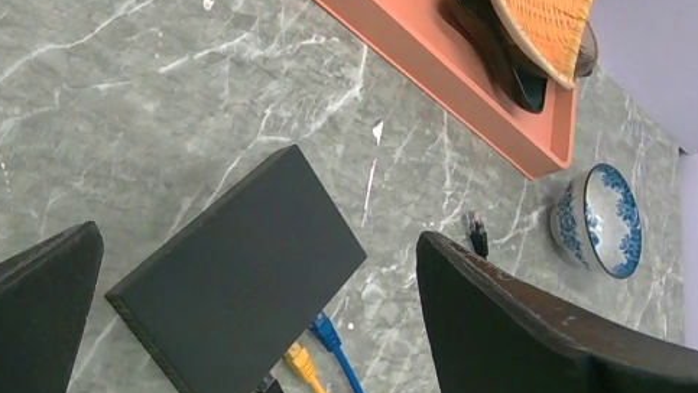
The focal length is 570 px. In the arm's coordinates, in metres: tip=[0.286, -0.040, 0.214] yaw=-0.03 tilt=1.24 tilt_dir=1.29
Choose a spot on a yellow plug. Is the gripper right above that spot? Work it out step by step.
Yellow plug: at (298, 356)
Spot straight below the gripper: (48, 285)
Offset right in the picture: about 0.159 m
Offset up in the picture: about -0.036 m
Picture right, in the arm's axes = (cos(yaw), sin(yaw)) = (cos(-0.03), sin(-0.03)) = (1.000, -0.030)
Picture up, in the arm's axes = (-sin(yaw), cos(yaw)) = (0.030, 1.000)
Move = offset right * picture right + offset up * picture up = 0.159 * (1.000, -0.030) + (-0.036) * (0.030, 1.000) = (0.158, -0.041) m
Target = tip + move = (0.286, -0.040) + (0.158, -0.041) = (0.444, -0.081) m
Distance to move = sqrt(0.158^2 + (-0.041)^2) = 0.163 m
Lined up (within 0.02 m)? 0.163 >= 0.02, so no
